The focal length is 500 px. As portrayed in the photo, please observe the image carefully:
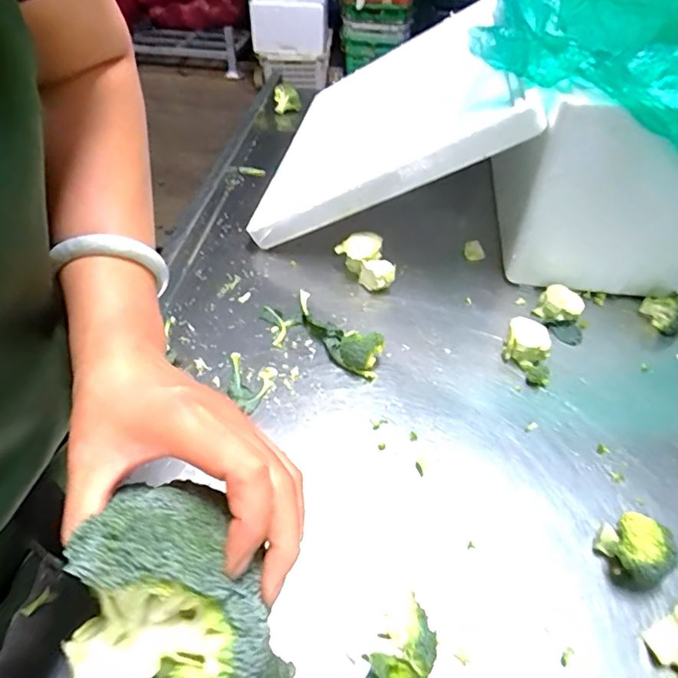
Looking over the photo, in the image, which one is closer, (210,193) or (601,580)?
(601,580)

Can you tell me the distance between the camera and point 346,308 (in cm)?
66.4

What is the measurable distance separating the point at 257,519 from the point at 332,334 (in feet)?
1.348

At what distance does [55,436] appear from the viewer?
0.845 ft

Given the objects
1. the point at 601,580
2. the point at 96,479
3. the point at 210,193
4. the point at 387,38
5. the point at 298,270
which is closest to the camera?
the point at 96,479

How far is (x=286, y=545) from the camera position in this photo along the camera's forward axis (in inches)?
8.91

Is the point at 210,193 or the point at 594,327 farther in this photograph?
the point at 210,193

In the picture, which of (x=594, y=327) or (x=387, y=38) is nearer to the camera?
(x=594, y=327)

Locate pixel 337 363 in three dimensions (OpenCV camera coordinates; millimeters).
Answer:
(-2, 28, 586)

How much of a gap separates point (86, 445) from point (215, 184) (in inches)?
26.58

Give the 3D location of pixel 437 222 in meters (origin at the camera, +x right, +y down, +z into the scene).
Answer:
(0.200, -0.238, 1.013)

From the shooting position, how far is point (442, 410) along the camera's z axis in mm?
550

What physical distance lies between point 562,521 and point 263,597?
0.349 metres

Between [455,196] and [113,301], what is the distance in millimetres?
794

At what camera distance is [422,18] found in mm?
2342

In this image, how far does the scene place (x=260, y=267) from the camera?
0.719m

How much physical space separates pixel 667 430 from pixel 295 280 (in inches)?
18.95

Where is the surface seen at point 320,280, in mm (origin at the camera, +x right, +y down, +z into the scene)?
(-26, -82, 699)

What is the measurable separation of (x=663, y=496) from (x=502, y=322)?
0.257 m

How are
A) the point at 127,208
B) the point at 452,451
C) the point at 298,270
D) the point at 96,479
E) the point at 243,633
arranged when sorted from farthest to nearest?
the point at 298,270
the point at 452,451
the point at 127,208
the point at 96,479
the point at 243,633

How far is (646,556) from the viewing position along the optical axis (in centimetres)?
40.4

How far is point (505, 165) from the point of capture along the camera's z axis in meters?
0.767

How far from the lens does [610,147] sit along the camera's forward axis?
54.7cm
